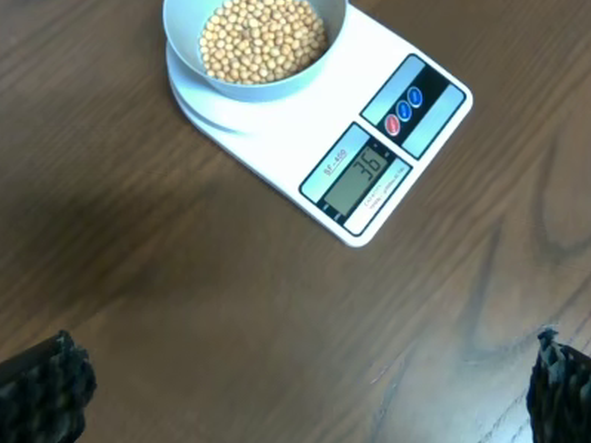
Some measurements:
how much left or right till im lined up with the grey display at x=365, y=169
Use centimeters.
right 3.8 centimetres
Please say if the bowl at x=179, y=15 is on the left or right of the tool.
left
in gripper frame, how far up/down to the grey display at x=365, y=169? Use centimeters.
down 6.0 centimetres
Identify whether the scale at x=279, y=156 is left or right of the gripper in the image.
left
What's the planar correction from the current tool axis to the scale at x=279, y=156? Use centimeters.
left 2.3 centimetres, down 5.1 centimetres
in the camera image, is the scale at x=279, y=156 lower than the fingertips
no
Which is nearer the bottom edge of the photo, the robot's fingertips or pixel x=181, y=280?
the robot's fingertips
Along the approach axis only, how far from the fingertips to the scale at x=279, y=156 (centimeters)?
25.1 centimetres
